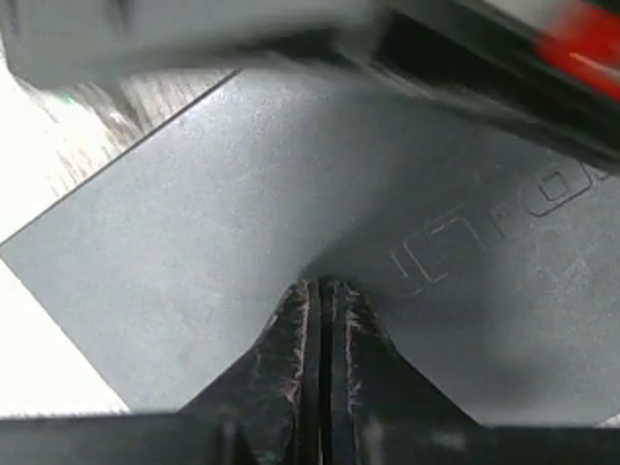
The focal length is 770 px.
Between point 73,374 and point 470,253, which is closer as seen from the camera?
point 470,253

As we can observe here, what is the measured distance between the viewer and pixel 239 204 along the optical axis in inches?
6.05

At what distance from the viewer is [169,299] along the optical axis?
0.537ft

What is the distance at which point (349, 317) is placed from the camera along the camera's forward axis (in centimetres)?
12.3

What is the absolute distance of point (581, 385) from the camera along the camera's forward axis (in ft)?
0.540

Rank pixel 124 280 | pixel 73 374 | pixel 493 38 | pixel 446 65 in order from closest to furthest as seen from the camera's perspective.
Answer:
pixel 493 38 → pixel 446 65 → pixel 124 280 → pixel 73 374

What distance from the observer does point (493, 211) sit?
14.9 centimetres

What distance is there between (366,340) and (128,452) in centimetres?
7.8

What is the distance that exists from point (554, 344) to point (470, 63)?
0.286ft

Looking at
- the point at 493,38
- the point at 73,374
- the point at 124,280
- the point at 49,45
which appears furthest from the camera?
the point at 73,374

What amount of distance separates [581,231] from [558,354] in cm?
2.8

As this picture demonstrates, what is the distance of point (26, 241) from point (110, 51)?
0.061 meters

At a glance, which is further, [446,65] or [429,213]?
[429,213]

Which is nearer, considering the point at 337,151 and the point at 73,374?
the point at 337,151

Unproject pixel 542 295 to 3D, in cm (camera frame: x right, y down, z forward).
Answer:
(4.8, 1.3, 15.5)

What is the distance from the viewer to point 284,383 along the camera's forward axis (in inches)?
3.71

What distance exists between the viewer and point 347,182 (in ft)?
0.491

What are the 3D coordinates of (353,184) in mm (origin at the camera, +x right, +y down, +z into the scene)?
(9, -9, 150)

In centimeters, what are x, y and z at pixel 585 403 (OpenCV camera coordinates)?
(6.1, 3.8, 16.7)

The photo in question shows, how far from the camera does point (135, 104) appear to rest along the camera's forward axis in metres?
0.168

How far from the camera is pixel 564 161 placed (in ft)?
0.475
